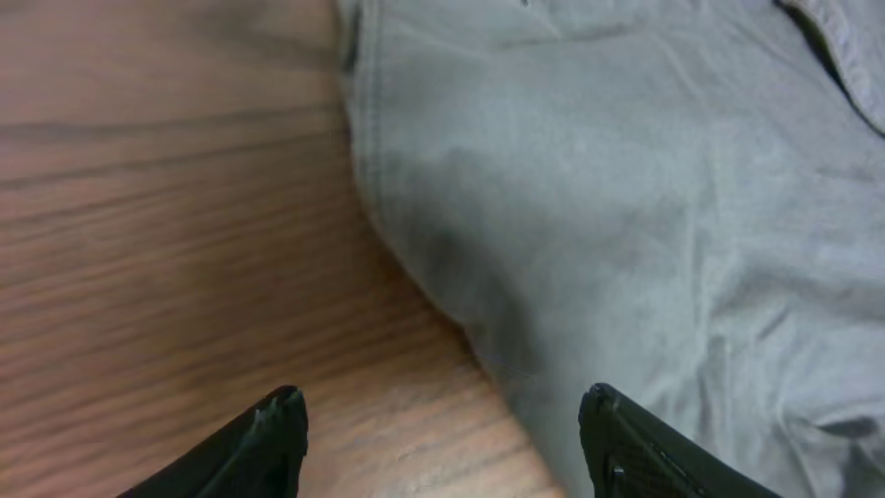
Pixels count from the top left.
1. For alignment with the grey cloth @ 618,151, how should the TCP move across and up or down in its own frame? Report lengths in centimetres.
right: 7 cm and up: 3 cm
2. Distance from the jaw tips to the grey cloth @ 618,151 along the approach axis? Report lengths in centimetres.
roughly 11 cm
